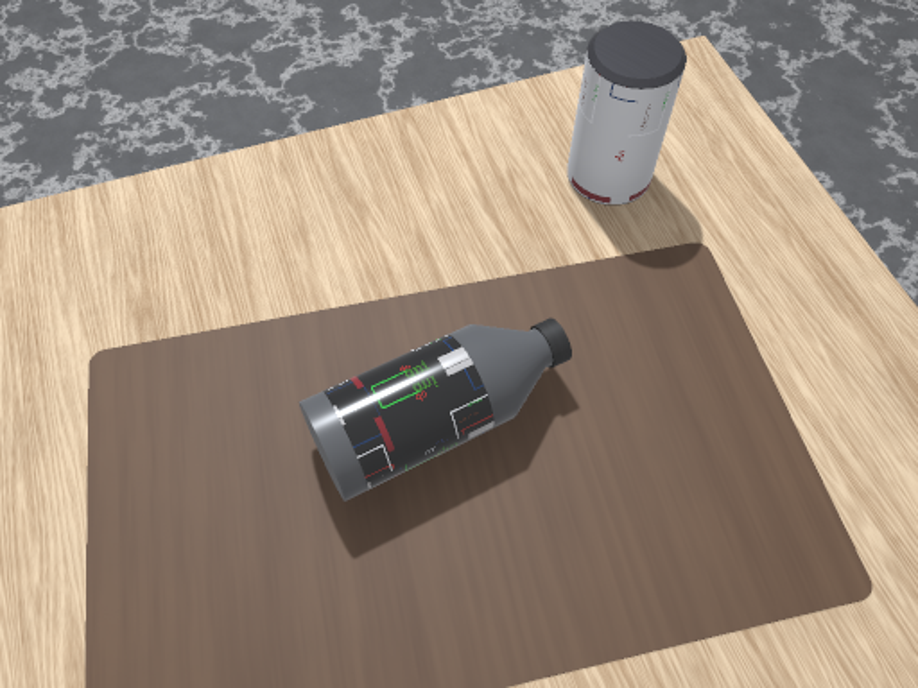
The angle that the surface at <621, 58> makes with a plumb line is 90°.
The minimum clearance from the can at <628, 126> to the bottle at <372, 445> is 136 millimeters.
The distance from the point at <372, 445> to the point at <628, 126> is 280 millimeters.
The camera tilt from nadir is 31°.
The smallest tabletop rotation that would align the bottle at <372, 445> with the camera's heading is 61°.
